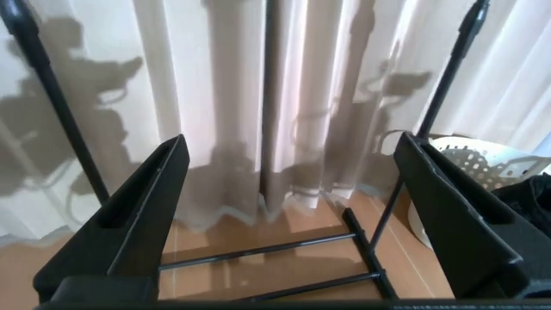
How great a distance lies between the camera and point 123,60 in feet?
2.300

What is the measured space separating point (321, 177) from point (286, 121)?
393mm

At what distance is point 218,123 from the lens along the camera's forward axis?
883 mm

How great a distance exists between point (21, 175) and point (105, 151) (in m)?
0.259

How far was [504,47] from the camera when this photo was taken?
916 millimetres

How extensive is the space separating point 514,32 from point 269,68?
79.7cm

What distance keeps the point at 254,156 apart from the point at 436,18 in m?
0.678

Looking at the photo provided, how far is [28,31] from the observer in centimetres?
37.1

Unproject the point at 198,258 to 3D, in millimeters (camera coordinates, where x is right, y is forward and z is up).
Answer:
(-265, 998, -371)

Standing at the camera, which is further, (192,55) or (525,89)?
(525,89)

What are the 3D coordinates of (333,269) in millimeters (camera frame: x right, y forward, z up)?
(214, 994, -409)

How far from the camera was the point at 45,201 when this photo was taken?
0.946 metres

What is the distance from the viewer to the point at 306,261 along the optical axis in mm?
1017

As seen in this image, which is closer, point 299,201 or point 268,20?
point 268,20

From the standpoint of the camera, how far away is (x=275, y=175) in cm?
99.8

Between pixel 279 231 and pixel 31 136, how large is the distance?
0.845m

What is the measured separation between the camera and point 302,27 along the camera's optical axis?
0.728m

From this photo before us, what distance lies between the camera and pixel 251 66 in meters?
0.744

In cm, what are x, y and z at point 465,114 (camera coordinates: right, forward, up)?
(74.6, 108.5, 15.7)

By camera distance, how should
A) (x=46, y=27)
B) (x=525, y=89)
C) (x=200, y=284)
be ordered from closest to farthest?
1. (x=46, y=27)
2. (x=200, y=284)
3. (x=525, y=89)

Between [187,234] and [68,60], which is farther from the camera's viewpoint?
[187,234]

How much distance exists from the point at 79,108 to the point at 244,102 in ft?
1.517

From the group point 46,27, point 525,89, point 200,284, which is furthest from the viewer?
point 525,89
